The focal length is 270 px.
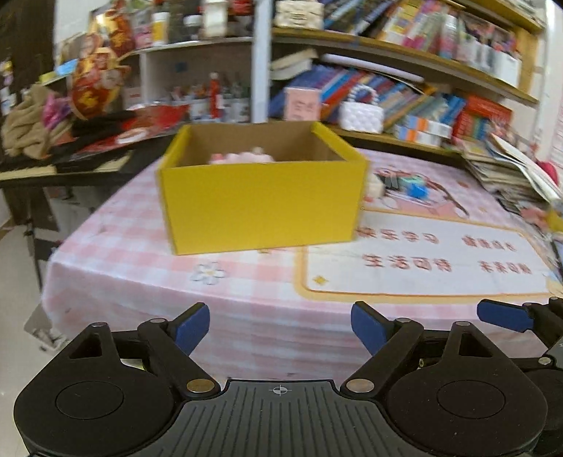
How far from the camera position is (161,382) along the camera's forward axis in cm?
5.6

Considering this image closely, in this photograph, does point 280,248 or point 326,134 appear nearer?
point 280,248

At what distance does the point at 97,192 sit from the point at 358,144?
104.1cm

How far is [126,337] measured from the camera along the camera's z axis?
0.262ft

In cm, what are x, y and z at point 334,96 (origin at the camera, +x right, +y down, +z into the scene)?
(15.8, -39.8, 74.3)

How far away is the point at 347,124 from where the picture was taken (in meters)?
0.722

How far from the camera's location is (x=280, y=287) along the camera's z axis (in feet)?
0.957

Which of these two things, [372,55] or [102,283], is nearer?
[102,283]

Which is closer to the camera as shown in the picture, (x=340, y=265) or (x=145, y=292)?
(x=145, y=292)

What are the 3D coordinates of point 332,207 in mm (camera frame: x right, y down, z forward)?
(62, -25, 326)

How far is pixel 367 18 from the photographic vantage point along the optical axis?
23.13 inches

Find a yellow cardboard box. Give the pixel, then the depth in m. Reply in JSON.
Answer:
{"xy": [262, 200], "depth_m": 0.302}

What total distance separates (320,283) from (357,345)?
84 millimetres

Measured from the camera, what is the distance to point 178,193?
0.910 feet

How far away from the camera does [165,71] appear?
824 millimetres

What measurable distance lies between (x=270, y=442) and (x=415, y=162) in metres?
0.781

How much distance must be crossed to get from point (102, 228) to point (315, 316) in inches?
13.50

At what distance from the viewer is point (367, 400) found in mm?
53

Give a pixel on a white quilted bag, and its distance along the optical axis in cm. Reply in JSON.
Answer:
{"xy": [359, 115], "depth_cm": 70.7}
